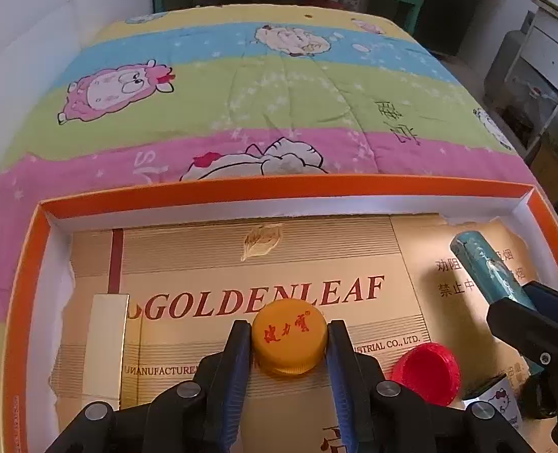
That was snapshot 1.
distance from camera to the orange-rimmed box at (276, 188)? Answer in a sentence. It's roughly 14.3 cm from the lens.
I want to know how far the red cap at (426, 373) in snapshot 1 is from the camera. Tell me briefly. About 11.2 cm.
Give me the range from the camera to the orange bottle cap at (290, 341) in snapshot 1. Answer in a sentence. The depth is 11.1 cm.
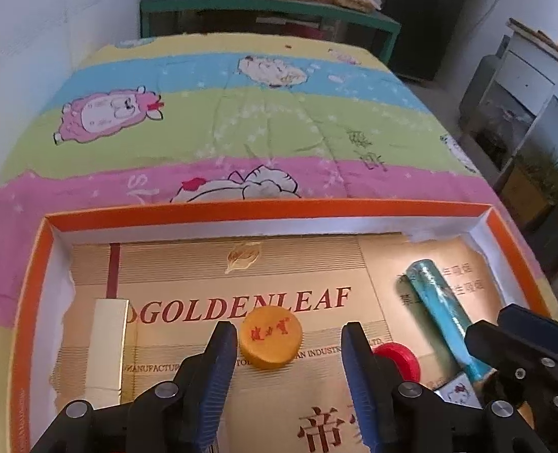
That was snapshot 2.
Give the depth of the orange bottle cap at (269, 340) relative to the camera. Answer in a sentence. The orange bottle cap at (269, 340) sits about 13.6 cm away.
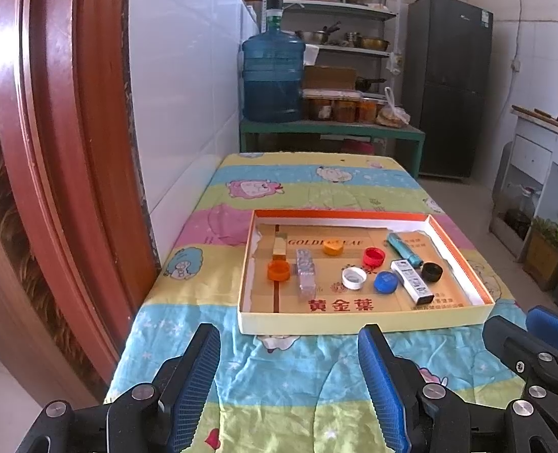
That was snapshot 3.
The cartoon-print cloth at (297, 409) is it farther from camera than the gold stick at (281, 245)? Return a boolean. False
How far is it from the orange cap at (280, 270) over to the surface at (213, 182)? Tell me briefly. Straight line: 36.5 cm.
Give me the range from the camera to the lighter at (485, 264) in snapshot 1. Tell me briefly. 12.7 cm, roughly.
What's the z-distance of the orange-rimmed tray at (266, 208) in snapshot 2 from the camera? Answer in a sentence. It's about 16.8 cm away.
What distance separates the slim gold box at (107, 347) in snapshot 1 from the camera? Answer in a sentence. It's about 10.2 cm away.
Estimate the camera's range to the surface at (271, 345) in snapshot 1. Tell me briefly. Estimated at 11.1 cm.
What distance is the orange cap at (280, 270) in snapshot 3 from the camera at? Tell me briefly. Approximately 40.1 cm.
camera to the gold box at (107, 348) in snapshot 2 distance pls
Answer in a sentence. It's roughly 11.5 cm from the lens.
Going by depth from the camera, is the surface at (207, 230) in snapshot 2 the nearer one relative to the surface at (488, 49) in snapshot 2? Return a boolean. True
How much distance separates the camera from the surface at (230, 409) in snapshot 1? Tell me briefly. Roughly 7.5 cm.
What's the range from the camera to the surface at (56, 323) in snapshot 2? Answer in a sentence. I'd estimate 12.9 cm.
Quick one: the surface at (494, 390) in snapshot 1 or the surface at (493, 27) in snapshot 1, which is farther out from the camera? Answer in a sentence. The surface at (493, 27) in snapshot 1 sits farther back.
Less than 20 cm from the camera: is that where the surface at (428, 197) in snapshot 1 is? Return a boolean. True
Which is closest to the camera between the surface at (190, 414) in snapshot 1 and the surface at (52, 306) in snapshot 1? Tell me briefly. Going with the surface at (190, 414) in snapshot 1.
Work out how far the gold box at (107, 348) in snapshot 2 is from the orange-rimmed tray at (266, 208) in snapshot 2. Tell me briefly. About 10.7 cm, straight-line.
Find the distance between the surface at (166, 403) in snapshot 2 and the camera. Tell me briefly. 6.8 cm, roughly.
